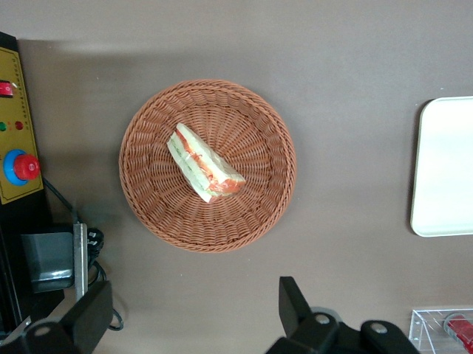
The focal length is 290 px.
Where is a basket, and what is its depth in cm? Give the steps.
Position in the image: (148, 200)
Edge pixels: (119, 165), (295, 165)
Apparent size = 295 - 119 = 176 px
True size ~ 28.9 cm
Distance = focal length * true size / apparent size = 290 * 28.9 / 176 = 47.6 cm
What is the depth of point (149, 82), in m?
0.49
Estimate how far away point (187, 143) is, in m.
0.45
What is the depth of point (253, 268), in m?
0.58
